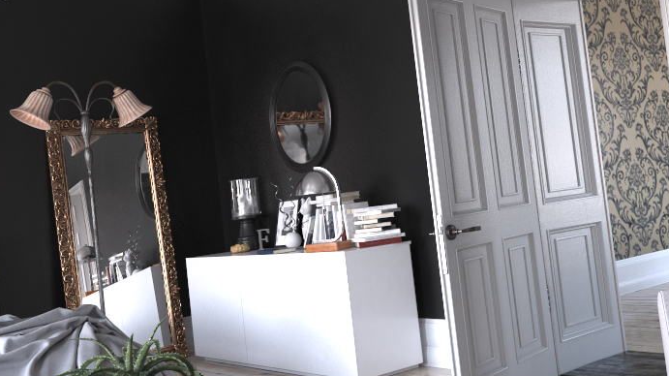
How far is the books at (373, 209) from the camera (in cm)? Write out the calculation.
Opposite edges: (352, 213), (398, 207)
True size: about 32.1 cm
Size in the image = sqrt((398 - 352)^2 + (213 - 207)^2) = 46 px
Focal length: about 860 px
Depth = focal length * true size / size in the image = 860 * 32.1 / 46 = 600.1 cm
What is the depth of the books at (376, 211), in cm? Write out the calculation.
Opposite edges: (353, 214), (399, 209)
True size: about 32.5 cm
Size in the image = sqrt((399 - 353)^2 + (214 - 209)^2) = 46 px
Depth = focal length * true size / size in the image = 860 * 32.5 / 46 = 607.6 cm
